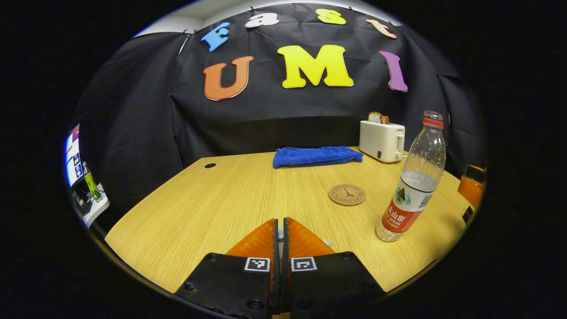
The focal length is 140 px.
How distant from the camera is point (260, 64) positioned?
529 millimetres

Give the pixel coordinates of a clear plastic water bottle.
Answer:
(414, 181)

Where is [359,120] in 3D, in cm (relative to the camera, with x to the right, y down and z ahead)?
(35.3, -22.1, 54.7)

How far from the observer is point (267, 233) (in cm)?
11.4

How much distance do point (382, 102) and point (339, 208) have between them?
23.98 inches

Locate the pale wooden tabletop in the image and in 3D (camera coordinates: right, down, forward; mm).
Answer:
(212,208), at (-159, 118, 280)

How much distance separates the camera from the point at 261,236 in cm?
10.9

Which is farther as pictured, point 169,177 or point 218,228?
point 169,177

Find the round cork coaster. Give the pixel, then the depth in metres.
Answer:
(347, 195), 0.287 metres

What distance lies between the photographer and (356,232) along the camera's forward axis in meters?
0.185

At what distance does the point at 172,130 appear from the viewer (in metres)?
0.642

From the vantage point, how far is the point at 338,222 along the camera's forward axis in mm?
217

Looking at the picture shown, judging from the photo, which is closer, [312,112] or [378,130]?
[378,130]

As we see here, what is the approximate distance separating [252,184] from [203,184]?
172mm

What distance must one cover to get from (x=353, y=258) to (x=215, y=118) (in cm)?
76.1

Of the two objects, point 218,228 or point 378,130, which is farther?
point 378,130

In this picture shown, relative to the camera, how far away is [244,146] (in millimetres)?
671

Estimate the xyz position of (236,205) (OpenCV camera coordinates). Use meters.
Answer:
(-0.101, 0.108, 0.292)

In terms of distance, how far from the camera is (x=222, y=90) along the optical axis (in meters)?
0.593

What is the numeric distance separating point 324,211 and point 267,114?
51.4cm
